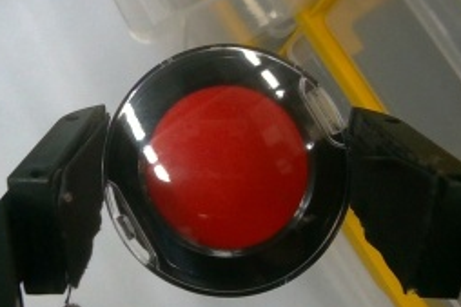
* **distance camera to the round red-centred disc (cm):** 8.1
* **the round red-centred disc grip opening (cm):** 3.4
